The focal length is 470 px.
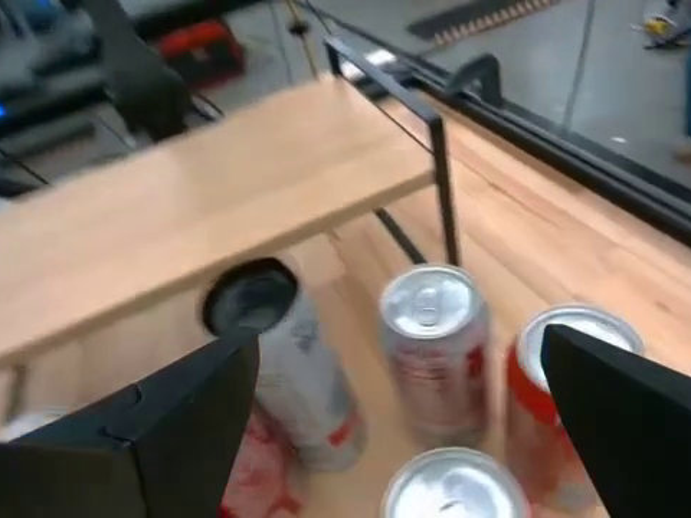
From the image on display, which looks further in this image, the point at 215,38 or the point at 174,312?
the point at 215,38

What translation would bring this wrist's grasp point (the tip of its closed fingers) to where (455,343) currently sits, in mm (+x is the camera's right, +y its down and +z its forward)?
(43, 24, 128)

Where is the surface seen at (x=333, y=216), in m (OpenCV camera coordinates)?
(-0.008, -0.027, 0.295)

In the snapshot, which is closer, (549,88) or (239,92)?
(549,88)

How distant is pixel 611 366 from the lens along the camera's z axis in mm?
80

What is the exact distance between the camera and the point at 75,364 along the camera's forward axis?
0.449 m

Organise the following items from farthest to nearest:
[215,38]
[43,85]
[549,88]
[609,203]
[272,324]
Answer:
1. [215,38]
2. [549,88]
3. [43,85]
4. [609,203]
5. [272,324]

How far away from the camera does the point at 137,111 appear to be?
582 mm

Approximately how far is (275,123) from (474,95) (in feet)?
1.106

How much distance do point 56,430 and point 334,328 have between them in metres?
0.348

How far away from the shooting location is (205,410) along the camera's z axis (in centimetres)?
7.8

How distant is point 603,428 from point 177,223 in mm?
296

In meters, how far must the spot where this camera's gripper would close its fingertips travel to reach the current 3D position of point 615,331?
0.155

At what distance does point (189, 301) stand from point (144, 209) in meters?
0.153

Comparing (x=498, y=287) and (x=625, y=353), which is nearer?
(x=625, y=353)

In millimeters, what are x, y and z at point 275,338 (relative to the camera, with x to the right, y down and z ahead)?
(-33, 38, 224)

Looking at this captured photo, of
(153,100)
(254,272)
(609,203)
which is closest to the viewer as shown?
(254,272)

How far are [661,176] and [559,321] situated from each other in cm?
179.4

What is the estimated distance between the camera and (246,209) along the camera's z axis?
1.044 feet

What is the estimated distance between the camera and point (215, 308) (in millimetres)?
240

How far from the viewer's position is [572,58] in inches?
97.19

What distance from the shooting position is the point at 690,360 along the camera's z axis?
1.032 ft

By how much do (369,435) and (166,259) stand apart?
183mm

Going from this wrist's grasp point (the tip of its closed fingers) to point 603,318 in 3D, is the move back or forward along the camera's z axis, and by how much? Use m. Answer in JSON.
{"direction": "forward", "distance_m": 0.112}

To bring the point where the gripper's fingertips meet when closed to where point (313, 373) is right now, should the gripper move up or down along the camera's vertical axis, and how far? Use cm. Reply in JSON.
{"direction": "down", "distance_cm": 4.3}

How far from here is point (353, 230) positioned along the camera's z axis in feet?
1.634

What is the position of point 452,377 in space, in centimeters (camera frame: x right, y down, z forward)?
(5.8, 6.4, 24.8)
